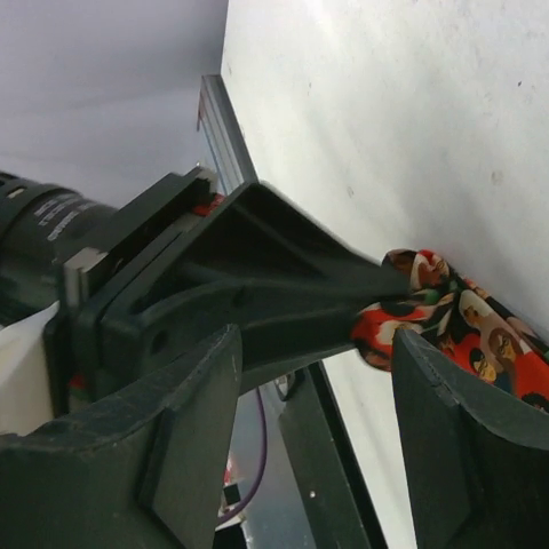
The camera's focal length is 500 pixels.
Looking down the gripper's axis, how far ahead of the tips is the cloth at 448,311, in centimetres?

4.2

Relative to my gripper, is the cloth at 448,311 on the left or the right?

right

